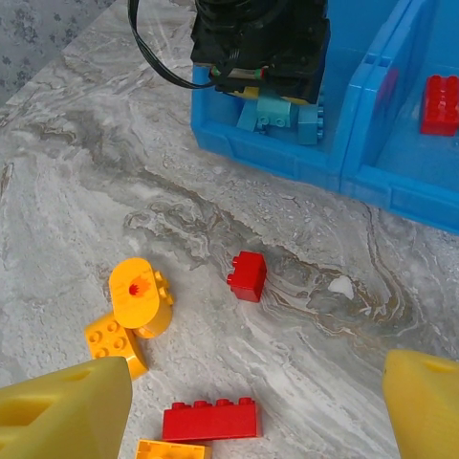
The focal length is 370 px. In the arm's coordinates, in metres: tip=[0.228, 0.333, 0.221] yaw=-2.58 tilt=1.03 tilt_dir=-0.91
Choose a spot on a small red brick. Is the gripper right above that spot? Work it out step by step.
Small red brick: at (248, 275)
Going straight down, the gripper lands at: (306, 436)
Error right in the image ≈ -0.034 m
Error up in the image ≈ 0.110 m
Image right, in the arm's axes = (cos(yaw), sin(yaw)) = (cos(-2.58), sin(-2.58)) = (-0.846, -0.533)
Image up, in the arm's axes = (-sin(yaw), cos(yaw)) = (0.533, -0.846)
Move = error right × image right + error up × image up = -0.034 × (-0.846, -0.533) + 0.110 × (0.533, -0.846) = (0.087, -0.075) m
Target = tip + move = (0.228, 0.333) + (0.087, -0.075) = (0.315, 0.258) m
Distance to move = √(0.087² + (-0.075)²) = 0.115 m
Lined up (within 0.02 m)? 0.115 ≥ 0.02, so no
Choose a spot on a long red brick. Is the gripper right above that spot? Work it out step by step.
Long red brick: at (210, 420)
Going straight down, the gripper lands at: (306, 436)
Error right in the image ≈ -0.061 m
Error up in the image ≈ 0.009 m
Image right, in the arm's axes = (cos(yaw), sin(yaw)) = (cos(-2.58), sin(-2.58)) = (-0.846, -0.533)
Image up, in the arm's axes = (-sin(yaw), cos(yaw)) = (0.533, -0.846)
Move = error right × image right + error up × image up = -0.061 × (-0.846, -0.533) + 0.009 × (0.533, -0.846) = (0.056, 0.025) m
Target = tip + move = (0.228, 0.333) + (0.056, 0.025) = (0.284, 0.358) m
Distance to move = √(0.056² + 0.025²) = 0.061 m
Lined up (within 0.02 m)? 0.061 ≥ 0.02, so no
